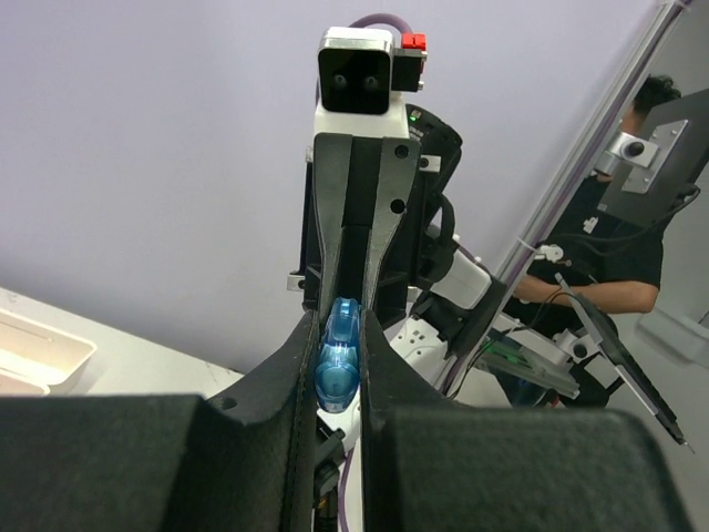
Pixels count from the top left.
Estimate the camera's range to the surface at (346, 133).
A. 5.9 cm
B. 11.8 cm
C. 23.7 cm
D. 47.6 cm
C
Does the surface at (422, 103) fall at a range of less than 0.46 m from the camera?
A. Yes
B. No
B
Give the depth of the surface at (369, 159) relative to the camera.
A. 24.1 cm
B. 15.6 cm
A
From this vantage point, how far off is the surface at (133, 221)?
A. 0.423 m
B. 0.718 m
B
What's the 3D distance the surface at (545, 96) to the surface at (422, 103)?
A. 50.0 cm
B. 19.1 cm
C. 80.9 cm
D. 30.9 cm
B
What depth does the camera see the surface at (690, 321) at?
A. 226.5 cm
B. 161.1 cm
A
